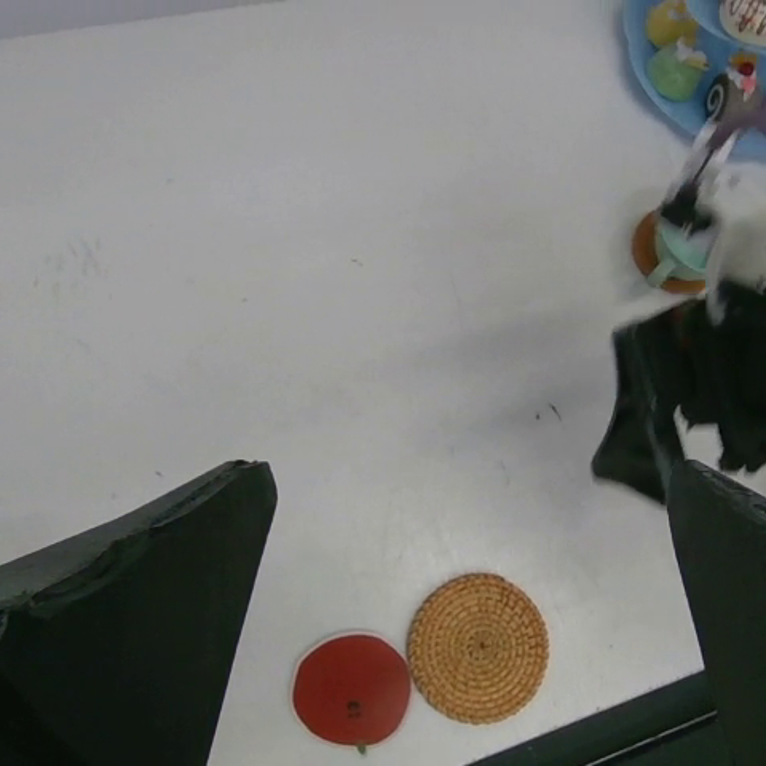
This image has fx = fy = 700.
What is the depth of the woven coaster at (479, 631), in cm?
52.0
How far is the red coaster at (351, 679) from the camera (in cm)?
51.3
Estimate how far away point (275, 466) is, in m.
0.546
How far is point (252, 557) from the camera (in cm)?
14.0
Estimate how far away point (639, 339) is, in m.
0.350
